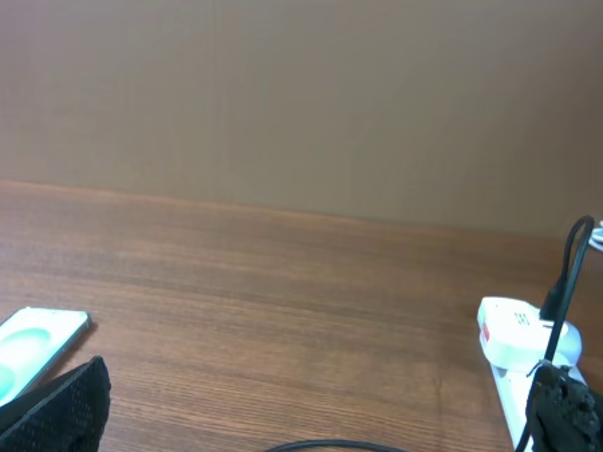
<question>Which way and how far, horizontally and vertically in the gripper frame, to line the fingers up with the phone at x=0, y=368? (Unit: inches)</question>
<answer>left: 9.5, down: 6.3</answer>
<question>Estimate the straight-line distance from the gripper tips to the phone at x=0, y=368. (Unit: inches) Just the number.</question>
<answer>13.4</answer>
